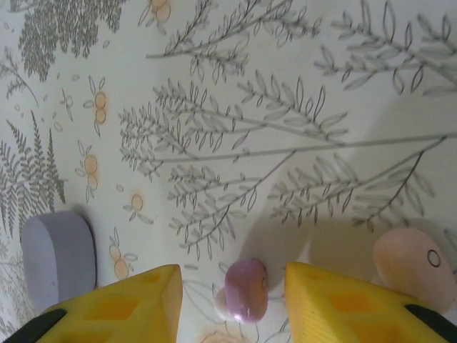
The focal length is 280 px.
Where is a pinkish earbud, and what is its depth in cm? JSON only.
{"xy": [414, 268], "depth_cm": 7.0}
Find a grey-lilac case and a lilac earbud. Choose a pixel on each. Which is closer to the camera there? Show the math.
Grey-lilac case: at (58, 254), depth ≈ 14.3 cm
Lilac earbud: at (246, 289), depth ≈ 9.5 cm
Depths: 9.5 < 14.3
Answer: lilac earbud
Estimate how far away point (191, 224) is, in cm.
12.1
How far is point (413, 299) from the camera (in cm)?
6.5
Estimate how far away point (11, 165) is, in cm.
21.9
